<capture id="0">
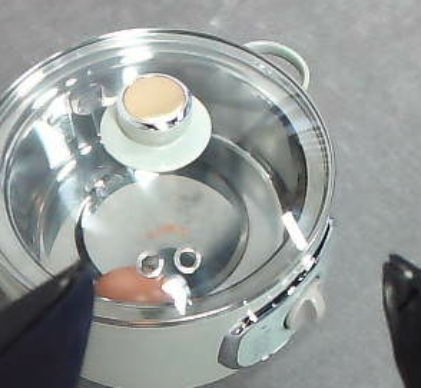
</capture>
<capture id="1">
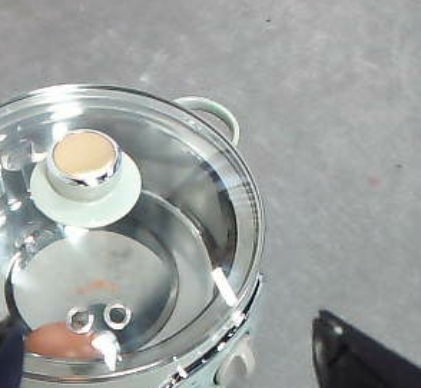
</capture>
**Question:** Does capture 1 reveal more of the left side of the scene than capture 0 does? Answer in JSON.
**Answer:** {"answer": "no"}

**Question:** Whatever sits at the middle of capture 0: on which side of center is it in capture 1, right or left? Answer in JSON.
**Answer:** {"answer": "left"}

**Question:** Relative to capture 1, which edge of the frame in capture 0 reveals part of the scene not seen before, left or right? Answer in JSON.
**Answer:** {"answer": "left"}

